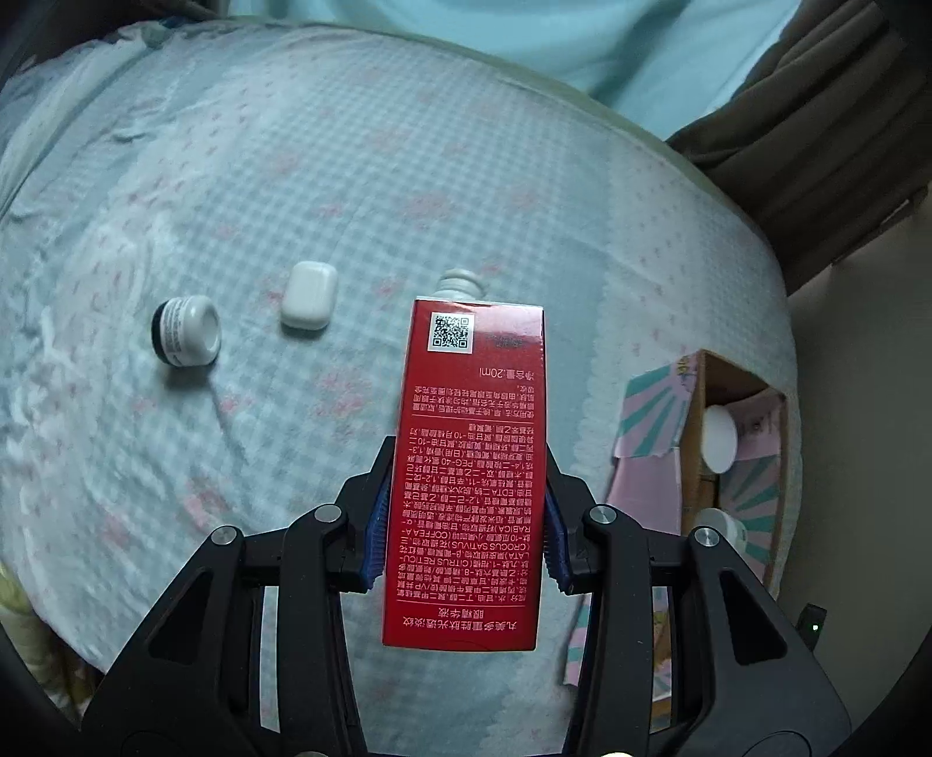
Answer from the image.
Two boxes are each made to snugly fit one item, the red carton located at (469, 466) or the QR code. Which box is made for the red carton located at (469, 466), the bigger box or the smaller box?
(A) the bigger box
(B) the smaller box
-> (A)
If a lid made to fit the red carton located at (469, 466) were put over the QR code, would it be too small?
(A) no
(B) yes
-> (A)
